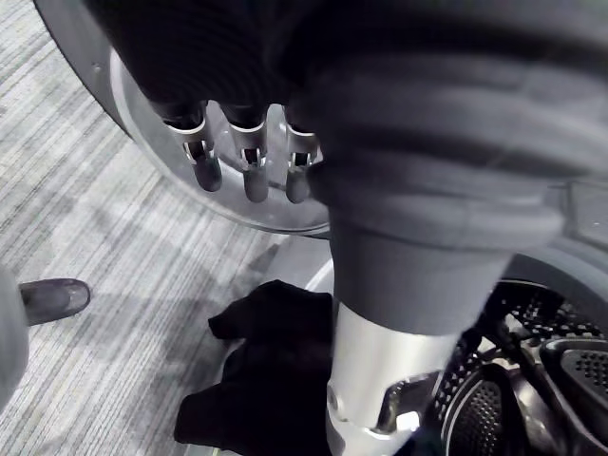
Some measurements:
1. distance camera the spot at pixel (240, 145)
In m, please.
0.148 m
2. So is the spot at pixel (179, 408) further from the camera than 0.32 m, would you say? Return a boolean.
true
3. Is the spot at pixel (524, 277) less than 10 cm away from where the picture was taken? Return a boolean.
false
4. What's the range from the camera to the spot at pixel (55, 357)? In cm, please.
45.5 cm
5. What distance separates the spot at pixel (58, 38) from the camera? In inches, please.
9.7 in
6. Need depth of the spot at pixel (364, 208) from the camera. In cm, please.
5.2 cm
